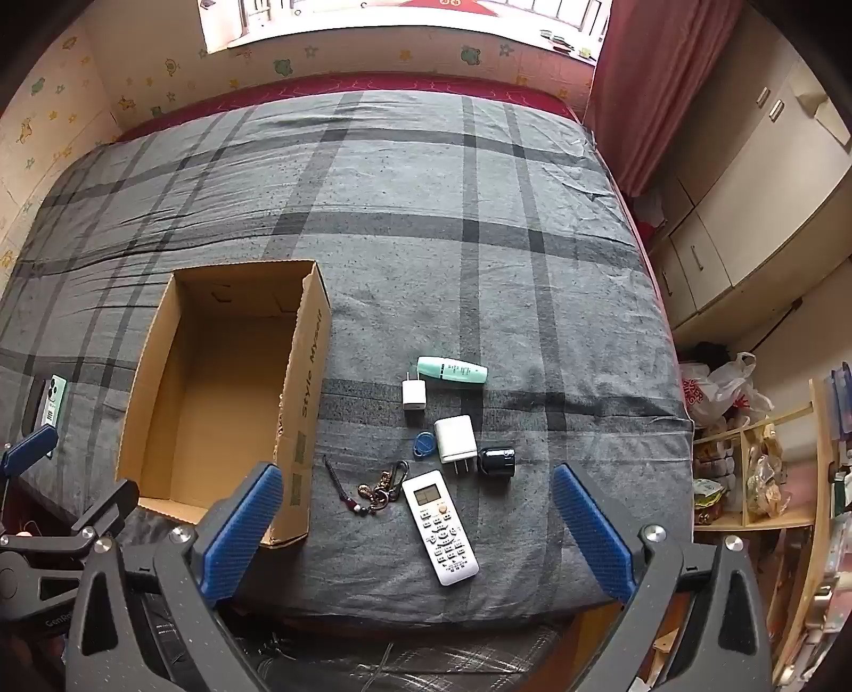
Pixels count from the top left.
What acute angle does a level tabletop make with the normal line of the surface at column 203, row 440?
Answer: Approx. 89°.
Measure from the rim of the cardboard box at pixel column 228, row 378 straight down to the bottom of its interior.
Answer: Approx. 11.0 centimeters.
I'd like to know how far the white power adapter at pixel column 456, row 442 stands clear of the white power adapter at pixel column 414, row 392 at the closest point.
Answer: Approx. 2.4 centimeters.
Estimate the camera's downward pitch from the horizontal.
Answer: Approx. 65°.
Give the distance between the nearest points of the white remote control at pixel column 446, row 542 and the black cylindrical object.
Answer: Approx. 4.3 centimeters.
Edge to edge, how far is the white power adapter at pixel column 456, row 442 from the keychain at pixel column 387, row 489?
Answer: Approx. 3.9 centimeters.
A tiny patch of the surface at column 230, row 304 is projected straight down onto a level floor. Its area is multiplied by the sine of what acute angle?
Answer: Approx. 9°.
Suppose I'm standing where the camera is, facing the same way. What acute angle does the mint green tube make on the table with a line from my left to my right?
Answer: Approx. 10°.
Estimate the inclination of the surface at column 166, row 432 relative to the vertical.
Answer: Approx. 2°.
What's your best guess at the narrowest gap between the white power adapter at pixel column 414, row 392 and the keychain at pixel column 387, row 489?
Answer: Approx. 6.4 centimeters.
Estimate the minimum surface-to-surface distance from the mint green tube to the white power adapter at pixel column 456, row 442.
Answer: Approx. 4.7 centimeters.
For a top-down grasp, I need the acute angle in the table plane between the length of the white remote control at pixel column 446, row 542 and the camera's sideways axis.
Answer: Approx. 69°.
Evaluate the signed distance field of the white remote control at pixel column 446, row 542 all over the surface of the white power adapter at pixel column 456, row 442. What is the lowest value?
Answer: Approx. 1.3 centimeters.
